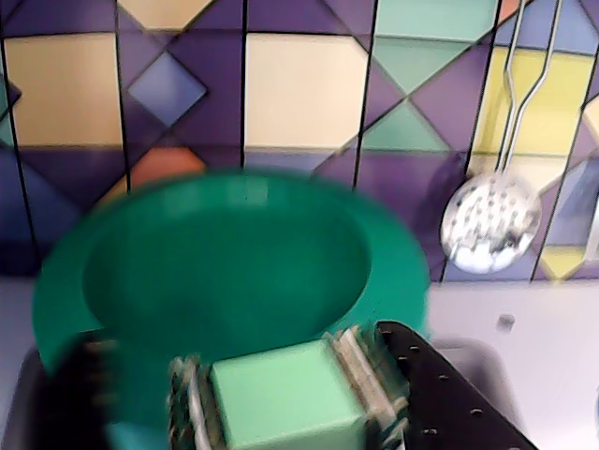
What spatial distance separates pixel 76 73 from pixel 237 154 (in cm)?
11.2

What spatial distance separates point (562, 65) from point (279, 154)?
0.646ft

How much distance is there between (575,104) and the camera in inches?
16.19

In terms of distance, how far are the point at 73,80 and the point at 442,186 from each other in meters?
0.26

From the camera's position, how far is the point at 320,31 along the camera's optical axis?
0.37m

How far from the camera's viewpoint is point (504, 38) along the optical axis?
0.38 metres

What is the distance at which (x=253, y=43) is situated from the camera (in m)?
0.37

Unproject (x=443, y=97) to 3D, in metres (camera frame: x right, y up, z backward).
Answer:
(0.080, 0.082, -0.399)

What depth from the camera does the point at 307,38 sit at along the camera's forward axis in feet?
1.21

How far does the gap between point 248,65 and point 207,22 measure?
0.116 ft

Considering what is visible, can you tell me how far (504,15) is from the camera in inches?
14.73

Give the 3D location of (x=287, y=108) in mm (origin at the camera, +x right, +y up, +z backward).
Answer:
(-21, 72, -391)

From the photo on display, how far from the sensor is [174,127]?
1.274 feet

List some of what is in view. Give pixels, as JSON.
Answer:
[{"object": "skimmer", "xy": [491, 225]}, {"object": "blurred round green lid", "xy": [65, 299]}]

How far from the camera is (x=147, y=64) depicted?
1.199 ft
